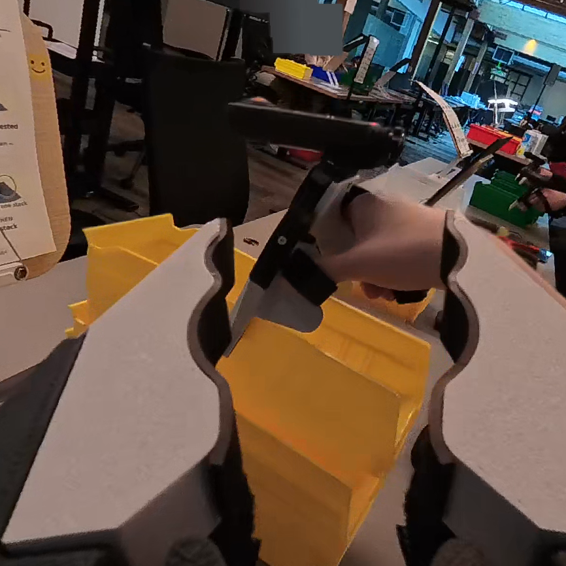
The surface at (117,278) is farther from the camera than the surface at (152,563) by thirty-seven centimetres.
Of the surface at (406,465) and the surface at (12,103), nearest the camera position is the surface at (12,103).
Given the surface at (256,451) and the surface at (442,165), the farther one from the lens is the surface at (442,165).
Going straight from the surface at (117,278) to the surface at (152,563) covers thirty-nine centimetres.
